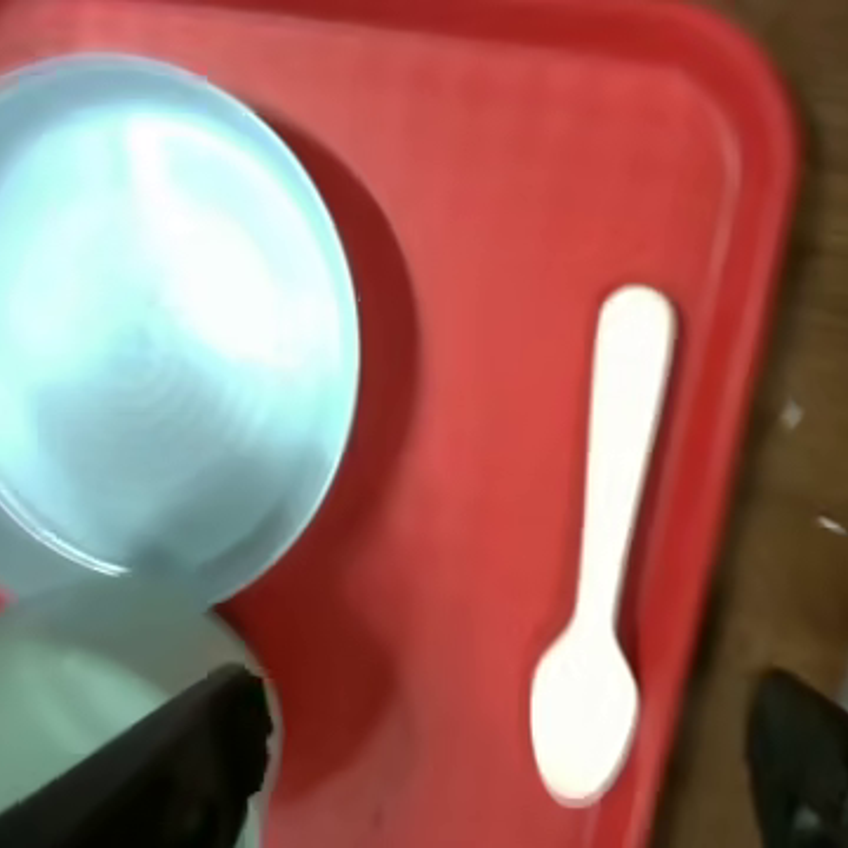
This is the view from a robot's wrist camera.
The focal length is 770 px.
Q1. In the approach direction, what's the distance between the fingertips and the spoon, in m? Round it.
A1. The fingertips would come level with the spoon after a forward move of 0.11m.

Q2. Would you say the spoon is left or right of the gripper?
A2. Relative to the gripper, the spoon is on the right.

